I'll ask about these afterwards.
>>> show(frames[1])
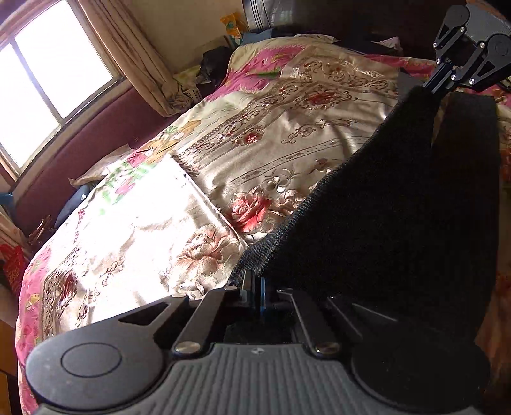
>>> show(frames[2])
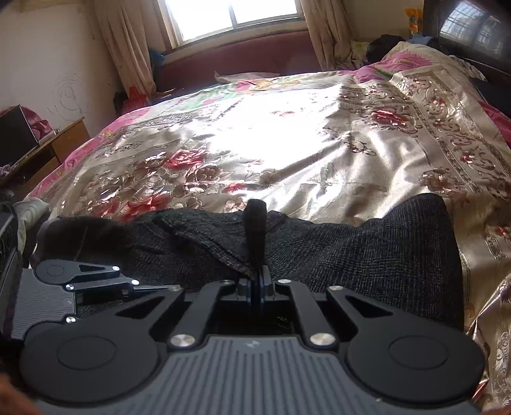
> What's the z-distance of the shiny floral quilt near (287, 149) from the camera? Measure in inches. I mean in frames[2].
17.1
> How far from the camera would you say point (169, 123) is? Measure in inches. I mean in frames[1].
67.8
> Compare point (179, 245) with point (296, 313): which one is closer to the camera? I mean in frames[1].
point (296, 313)
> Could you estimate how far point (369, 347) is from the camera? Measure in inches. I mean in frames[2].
2.0
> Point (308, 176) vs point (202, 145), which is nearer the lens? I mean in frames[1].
point (308, 176)
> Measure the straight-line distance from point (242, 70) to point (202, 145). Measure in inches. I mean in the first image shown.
23.5
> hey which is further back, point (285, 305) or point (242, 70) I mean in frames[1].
point (242, 70)
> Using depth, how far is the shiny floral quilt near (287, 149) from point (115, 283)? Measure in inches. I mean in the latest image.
14.4
